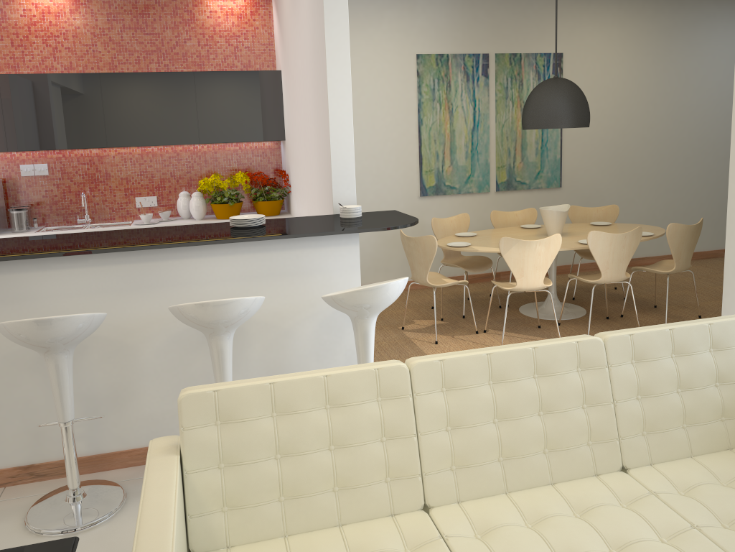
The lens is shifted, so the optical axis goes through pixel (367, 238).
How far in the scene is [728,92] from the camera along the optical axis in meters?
7.77

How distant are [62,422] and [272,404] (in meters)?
1.43

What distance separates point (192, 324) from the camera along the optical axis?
2.95m

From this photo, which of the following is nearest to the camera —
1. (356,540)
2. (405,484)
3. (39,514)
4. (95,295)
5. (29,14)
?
(356,540)

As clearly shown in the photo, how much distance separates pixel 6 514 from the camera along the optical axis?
9.96 feet

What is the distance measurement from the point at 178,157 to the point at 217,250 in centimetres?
315

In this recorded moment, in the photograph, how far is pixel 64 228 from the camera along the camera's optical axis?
5947 mm

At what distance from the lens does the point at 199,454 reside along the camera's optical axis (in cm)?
203

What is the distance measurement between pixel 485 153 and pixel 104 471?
16.6ft

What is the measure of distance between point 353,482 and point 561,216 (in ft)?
13.8

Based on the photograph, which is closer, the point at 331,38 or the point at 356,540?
the point at 356,540

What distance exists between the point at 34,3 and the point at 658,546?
20.4 ft

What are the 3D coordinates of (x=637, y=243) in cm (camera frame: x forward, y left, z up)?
(518, -220, -4)

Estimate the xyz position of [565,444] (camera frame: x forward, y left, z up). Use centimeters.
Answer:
(233, -72, -75)

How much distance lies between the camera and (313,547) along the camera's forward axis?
6.56ft

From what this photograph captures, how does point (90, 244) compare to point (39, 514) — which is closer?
point (39, 514)

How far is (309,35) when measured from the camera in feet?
14.7

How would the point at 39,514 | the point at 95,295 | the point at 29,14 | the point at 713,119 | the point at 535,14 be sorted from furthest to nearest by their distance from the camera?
1. the point at 713,119
2. the point at 535,14
3. the point at 29,14
4. the point at 95,295
5. the point at 39,514

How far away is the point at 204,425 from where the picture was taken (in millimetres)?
2051

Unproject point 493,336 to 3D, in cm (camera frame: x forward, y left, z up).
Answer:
(536, -106, -83)

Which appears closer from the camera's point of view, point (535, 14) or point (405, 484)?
point (405, 484)

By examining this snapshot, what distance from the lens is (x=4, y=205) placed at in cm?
584

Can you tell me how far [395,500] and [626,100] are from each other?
21.4 ft
